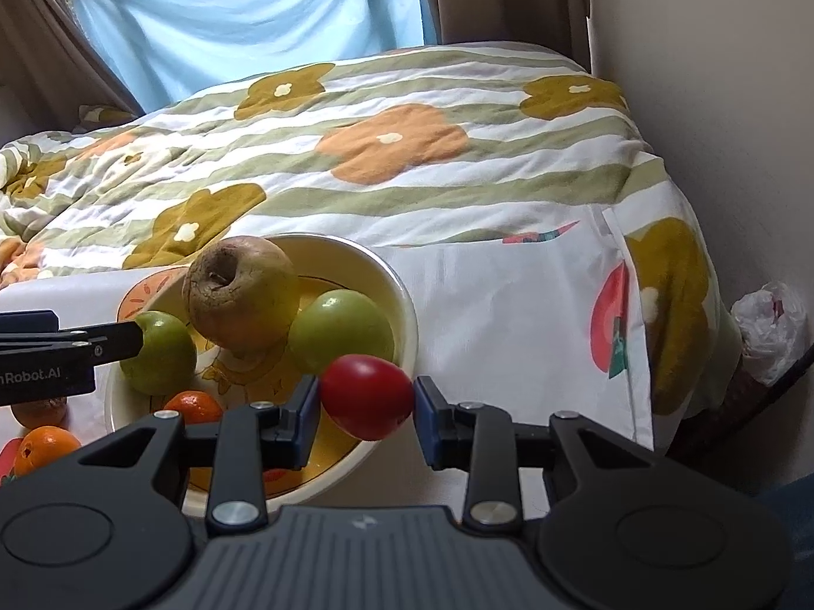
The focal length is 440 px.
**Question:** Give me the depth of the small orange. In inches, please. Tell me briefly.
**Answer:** 8.7 inches.

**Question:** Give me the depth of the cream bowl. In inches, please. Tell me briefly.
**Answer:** 9.7 inches.

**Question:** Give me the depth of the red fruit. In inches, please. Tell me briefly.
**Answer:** 5.1 inches.

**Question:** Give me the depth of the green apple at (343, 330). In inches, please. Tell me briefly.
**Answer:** 8.6 inches.

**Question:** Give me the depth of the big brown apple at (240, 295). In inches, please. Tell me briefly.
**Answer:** 9.4 inches.

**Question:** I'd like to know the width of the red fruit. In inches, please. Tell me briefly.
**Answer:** Best guess: 1.2 inches.

